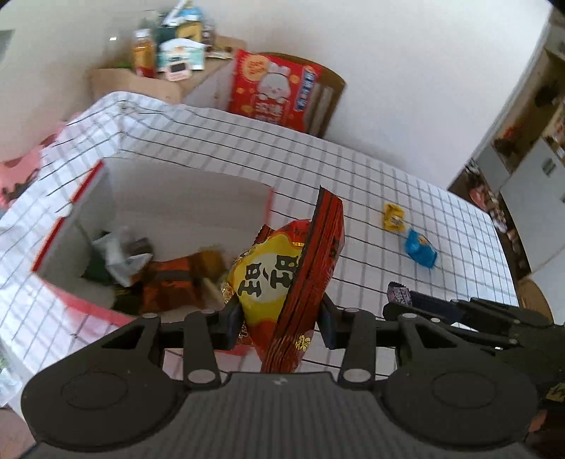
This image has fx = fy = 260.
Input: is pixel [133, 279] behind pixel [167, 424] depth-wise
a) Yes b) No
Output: a
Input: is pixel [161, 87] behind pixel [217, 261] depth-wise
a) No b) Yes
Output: b
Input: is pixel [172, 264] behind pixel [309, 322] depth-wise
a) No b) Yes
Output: b
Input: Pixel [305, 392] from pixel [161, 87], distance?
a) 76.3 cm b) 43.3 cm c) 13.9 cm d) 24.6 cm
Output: a
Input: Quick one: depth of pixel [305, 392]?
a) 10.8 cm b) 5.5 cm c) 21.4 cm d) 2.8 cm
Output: b
